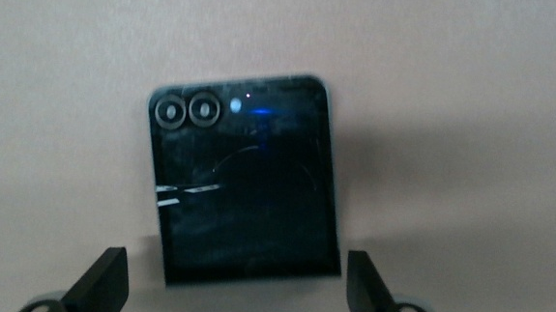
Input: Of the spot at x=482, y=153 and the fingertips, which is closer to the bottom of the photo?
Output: the fingertips
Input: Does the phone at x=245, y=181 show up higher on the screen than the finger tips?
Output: yes
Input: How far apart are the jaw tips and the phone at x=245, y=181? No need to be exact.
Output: 4 centimeters
